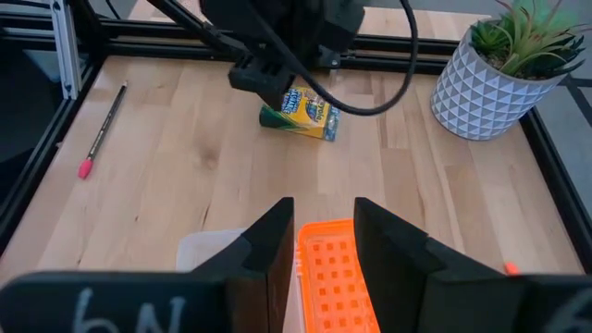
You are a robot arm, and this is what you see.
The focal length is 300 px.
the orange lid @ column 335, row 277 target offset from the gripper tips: Right by 4 cm / down by 19 cm / forward by 18 cm
